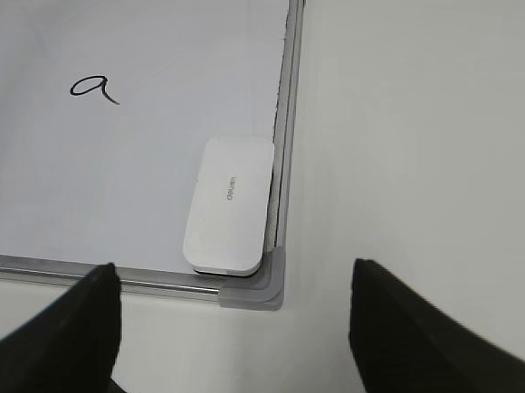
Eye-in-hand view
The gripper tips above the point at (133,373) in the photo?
Yes.
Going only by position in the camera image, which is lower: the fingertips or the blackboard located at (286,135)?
The fingertips.
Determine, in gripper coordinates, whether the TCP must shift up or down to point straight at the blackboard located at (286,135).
Down.
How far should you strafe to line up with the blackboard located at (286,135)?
5.9 centimetres right.
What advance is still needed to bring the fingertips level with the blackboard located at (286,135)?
About 32.4 centimetres.
